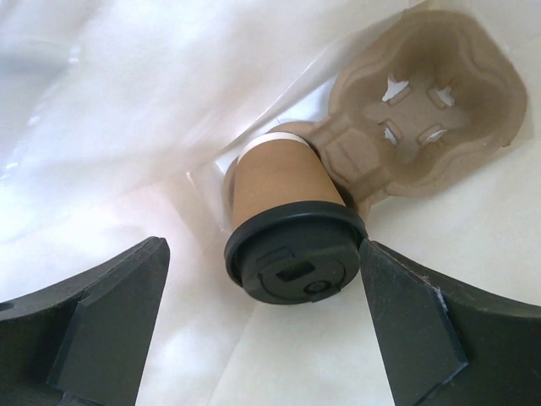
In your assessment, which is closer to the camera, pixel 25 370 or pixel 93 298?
pixel 25 370

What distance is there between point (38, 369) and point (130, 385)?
0.05m

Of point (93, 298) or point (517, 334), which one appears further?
point (93, 298)

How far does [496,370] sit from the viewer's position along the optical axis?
63 millimetres

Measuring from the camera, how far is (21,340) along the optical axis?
0.06 metres

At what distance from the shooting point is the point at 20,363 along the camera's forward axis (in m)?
0.06

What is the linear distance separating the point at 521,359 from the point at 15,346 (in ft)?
0.29

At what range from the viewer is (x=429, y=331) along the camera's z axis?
0.284 ft

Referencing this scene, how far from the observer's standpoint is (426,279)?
0.10 meters

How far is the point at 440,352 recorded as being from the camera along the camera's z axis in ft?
0.27

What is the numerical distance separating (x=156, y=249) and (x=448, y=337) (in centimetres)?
10.4

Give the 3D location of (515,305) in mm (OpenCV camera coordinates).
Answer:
(56, 23, 75)

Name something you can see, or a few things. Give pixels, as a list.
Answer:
- takeout coffee [292,244]
- moulded cardboard cup carrier [423,110]

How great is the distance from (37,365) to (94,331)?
2.1 centimetres

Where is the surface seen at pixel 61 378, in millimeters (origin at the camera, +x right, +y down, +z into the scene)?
(-46, 38, 72)

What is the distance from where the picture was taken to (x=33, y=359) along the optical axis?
0.209 feet

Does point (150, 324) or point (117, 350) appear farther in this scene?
point (150, 324)

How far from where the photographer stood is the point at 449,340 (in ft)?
0.25
